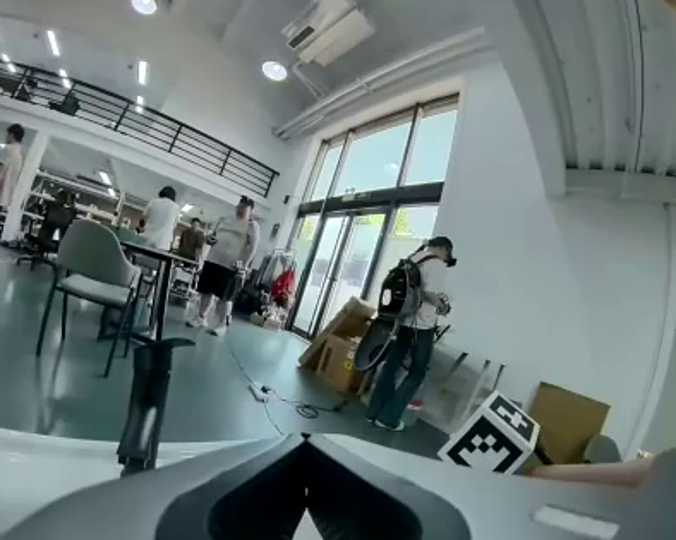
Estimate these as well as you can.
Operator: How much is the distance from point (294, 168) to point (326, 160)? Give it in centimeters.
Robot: Estimated: 81.1 cm.
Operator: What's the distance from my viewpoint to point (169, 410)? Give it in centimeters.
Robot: Roughly 99.7 cm from the viewpoint.
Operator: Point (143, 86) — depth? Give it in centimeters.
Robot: That's 436.6 cm.
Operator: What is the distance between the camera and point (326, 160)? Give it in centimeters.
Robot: Close to 574.4 cm.
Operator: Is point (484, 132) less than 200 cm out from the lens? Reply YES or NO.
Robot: NO
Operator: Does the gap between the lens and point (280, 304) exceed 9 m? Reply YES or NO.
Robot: NO
